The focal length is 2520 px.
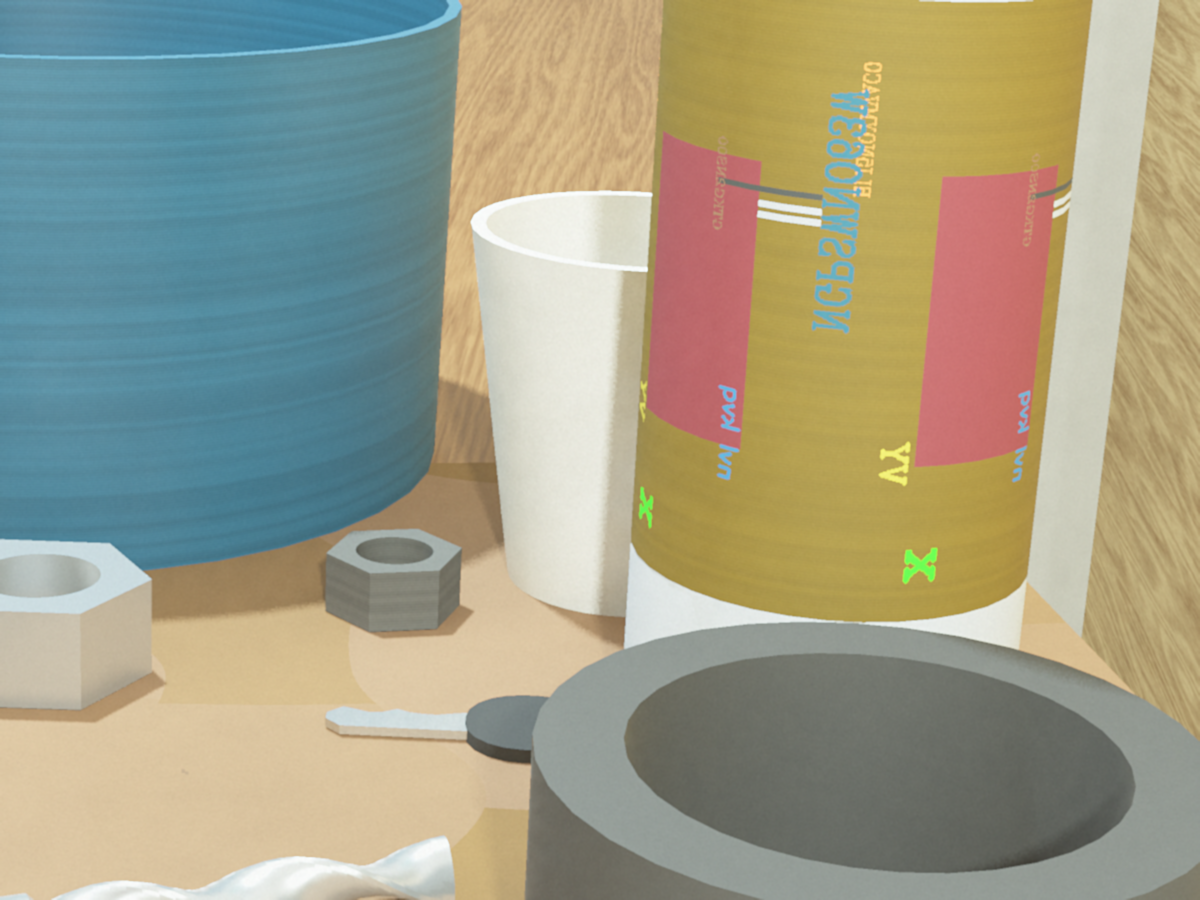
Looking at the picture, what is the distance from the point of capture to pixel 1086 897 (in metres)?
0.336

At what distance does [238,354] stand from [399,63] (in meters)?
0.076

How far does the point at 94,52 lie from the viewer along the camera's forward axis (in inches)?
27.95

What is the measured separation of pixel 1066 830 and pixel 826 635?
51 millimetres

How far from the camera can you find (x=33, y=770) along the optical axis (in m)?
0.463

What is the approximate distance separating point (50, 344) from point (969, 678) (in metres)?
0.227

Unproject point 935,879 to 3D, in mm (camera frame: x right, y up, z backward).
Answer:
(45, -58, -338)

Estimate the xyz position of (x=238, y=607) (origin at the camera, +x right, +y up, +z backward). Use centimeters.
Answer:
(-7.8, -3.4, -54.4)

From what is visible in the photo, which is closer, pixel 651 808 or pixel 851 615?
pixel 651 808

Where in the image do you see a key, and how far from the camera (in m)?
(479, 726), 0.485 m

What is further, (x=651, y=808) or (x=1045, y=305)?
(x=1045, y=305)

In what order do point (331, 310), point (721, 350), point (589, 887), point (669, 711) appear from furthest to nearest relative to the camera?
point (331, 310) → point (721, 350) → point (669, 711) → point (589, 887)

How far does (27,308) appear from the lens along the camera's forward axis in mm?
534

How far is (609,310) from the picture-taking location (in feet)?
1.703

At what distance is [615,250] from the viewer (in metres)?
0.584

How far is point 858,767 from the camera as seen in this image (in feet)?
1.372

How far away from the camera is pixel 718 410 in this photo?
44.4 centimetres

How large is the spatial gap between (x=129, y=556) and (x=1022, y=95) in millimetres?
236
